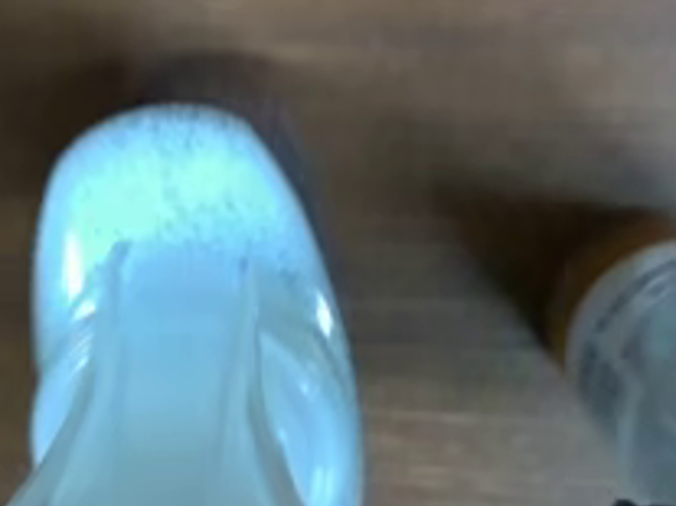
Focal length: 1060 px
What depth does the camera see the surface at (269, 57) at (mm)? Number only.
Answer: 247
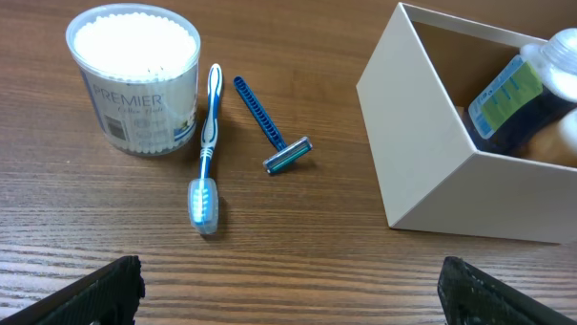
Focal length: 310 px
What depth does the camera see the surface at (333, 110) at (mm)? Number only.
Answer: 332
